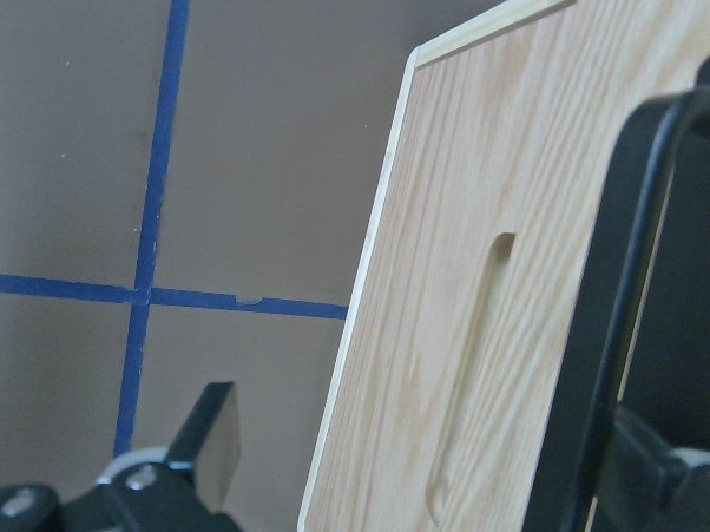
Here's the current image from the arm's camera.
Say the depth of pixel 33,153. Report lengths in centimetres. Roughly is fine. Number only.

29

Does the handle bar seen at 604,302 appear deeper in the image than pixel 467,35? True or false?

false

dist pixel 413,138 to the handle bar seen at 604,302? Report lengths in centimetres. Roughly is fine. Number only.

22

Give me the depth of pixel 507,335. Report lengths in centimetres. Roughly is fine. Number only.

20

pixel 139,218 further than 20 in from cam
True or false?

false

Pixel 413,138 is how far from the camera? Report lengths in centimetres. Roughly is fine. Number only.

32

